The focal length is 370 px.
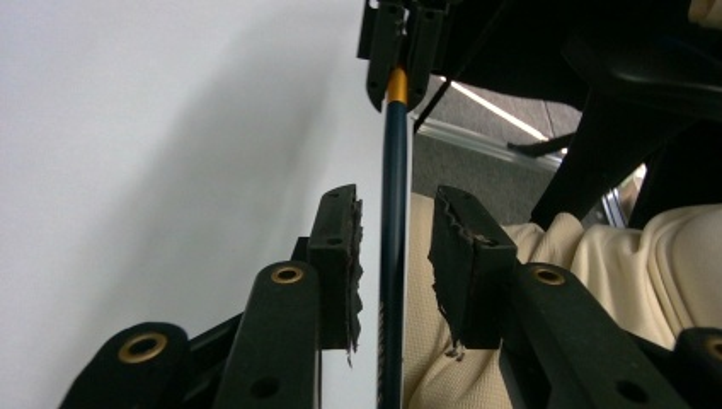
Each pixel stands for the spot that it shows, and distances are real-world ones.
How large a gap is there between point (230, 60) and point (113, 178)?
14.8 centimetres

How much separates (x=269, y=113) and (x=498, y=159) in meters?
1.26

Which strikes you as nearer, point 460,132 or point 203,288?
point 203,288

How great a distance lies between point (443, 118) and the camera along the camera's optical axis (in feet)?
4.86

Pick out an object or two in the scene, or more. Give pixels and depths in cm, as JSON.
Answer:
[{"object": "pen", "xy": [394, 222], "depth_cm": 10.6}]

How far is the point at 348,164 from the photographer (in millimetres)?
272

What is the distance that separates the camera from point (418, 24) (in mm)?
133

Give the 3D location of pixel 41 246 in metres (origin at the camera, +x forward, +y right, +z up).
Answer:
(0.185, -0.161, -0.021)

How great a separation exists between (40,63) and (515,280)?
341 mm

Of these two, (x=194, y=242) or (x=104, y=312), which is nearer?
(x=104, y=312)

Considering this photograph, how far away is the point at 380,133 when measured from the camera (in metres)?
0.30

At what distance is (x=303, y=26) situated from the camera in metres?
0.38

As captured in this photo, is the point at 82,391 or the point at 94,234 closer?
the point at 82,391

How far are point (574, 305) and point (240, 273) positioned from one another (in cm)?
17.3

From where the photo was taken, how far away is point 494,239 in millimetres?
77

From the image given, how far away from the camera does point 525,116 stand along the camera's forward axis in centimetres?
163.3

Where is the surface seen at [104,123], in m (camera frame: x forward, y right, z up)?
(0.243, -0.170, 0.054)

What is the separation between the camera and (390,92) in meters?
0.14
